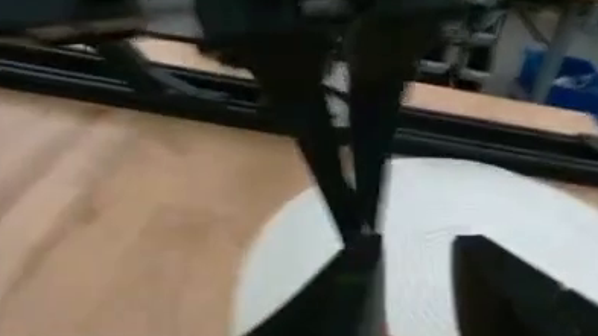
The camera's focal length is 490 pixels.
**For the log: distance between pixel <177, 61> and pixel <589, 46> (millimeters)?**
3627 mm

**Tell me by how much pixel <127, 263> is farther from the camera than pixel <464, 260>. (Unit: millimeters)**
260 mm

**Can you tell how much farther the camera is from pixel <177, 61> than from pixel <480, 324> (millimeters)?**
510 mm

